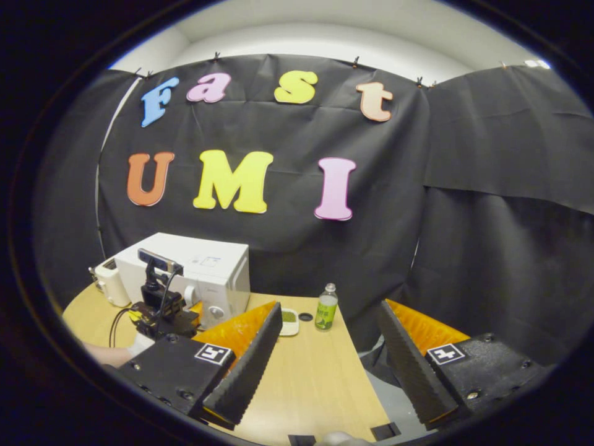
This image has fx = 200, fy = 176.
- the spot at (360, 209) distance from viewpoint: 859mm
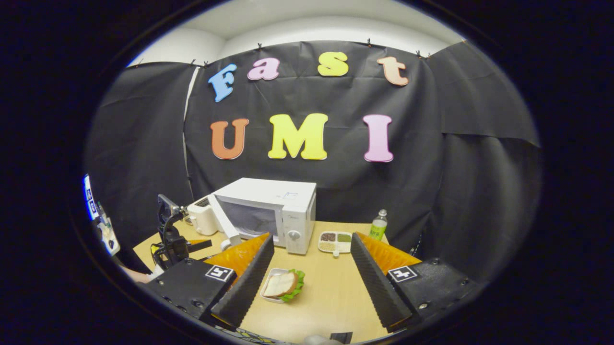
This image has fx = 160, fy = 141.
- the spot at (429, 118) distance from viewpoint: 663mm
